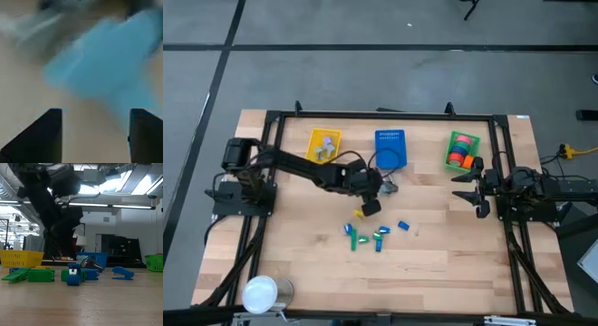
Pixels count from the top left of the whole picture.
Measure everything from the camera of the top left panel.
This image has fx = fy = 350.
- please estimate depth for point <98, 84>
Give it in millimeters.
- about 116 mm
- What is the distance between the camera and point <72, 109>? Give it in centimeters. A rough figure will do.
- about 15 cm
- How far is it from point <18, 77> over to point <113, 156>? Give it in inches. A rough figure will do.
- about 2 in
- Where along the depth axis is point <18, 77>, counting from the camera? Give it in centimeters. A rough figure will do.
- about 15 cm
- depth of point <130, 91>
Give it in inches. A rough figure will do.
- about 5 in
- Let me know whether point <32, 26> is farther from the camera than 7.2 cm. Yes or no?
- yes
